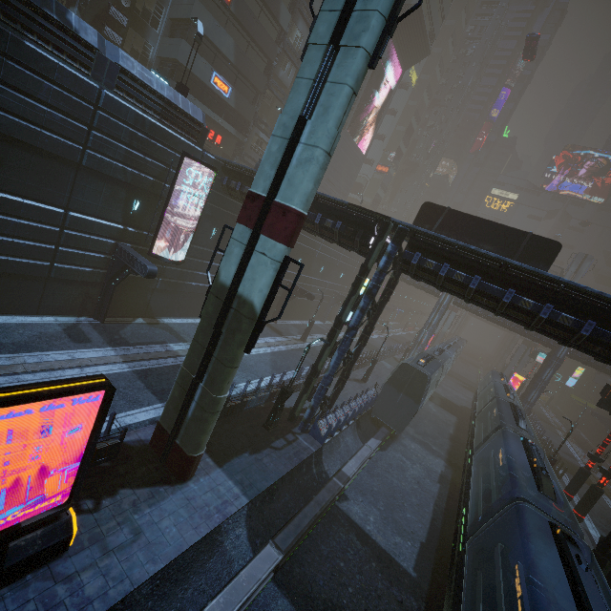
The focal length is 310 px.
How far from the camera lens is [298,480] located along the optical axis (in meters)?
14.3

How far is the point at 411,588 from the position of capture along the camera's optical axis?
1218 centimetres

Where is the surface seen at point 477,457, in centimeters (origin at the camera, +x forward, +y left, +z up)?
(1802, -1016, -898)

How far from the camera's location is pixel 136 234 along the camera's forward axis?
1833cm

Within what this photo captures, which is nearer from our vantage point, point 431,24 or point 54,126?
point 54,126

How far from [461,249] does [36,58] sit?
1936 centimetres

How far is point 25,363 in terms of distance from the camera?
13.0 meters

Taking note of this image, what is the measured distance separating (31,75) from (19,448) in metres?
14.1

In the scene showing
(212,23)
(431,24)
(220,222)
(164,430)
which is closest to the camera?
(164,430)

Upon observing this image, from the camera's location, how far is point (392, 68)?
54812mm

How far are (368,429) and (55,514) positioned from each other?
746 inches

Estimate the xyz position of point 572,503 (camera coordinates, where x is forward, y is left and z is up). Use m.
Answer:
(23.44, -20.47, -15.20)

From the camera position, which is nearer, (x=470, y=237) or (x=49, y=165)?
(x=49, y=165)

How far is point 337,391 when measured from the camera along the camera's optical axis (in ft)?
61.3

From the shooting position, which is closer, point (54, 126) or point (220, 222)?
point (54, 126)

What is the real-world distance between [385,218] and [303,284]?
21.9 meters

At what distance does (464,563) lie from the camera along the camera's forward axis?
10.6m

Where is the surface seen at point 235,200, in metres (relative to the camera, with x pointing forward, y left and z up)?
(22.97, 5.28, 7.86)

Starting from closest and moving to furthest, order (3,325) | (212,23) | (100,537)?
(100,537)
(3,325)
(212,23)

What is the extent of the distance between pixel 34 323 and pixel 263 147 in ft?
108

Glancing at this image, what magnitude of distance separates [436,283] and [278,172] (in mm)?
8937

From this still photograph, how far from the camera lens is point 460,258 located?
43.0ft

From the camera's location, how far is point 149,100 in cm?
1612
